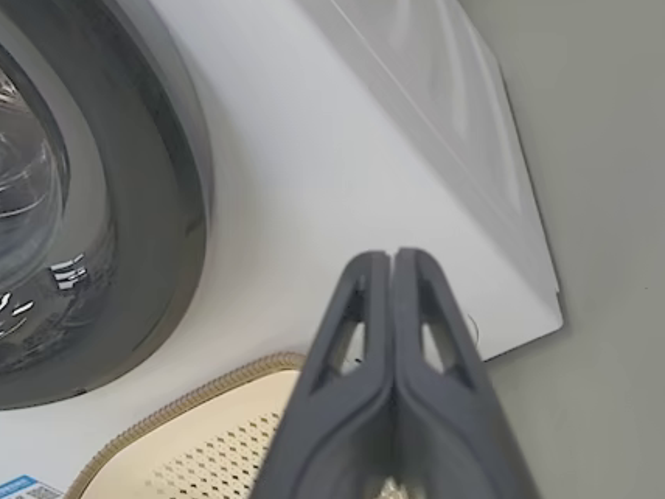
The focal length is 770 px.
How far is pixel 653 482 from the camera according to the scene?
19.49 inches

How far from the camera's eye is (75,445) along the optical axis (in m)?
0.710

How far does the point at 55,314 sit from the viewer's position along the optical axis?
0.544 meters

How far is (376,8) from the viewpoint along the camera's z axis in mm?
512

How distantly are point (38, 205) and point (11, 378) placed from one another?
0.143 m

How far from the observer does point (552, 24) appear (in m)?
0.901

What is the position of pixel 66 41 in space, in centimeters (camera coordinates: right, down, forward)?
(-13.1, -10.3, 37.7)

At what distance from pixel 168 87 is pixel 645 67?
1.774ft

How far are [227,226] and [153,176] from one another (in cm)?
9.4

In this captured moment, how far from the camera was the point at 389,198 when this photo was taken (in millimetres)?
495

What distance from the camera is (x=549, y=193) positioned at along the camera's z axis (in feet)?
2.343

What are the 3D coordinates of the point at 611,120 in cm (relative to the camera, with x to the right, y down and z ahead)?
(27.5, -12.5, 72.8)

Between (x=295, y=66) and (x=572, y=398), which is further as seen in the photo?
(x=572, y=398)

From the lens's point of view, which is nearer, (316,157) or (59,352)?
(316,157)

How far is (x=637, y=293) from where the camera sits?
0.587 meters

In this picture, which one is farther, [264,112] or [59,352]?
[59,352]

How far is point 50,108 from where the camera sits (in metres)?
0.425

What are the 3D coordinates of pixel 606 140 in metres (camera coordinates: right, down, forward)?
(0.265, -0.103, 0.718)

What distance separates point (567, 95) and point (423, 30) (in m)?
0.270

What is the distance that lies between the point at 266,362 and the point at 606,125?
1.303 ft

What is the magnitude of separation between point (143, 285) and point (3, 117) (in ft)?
0.441
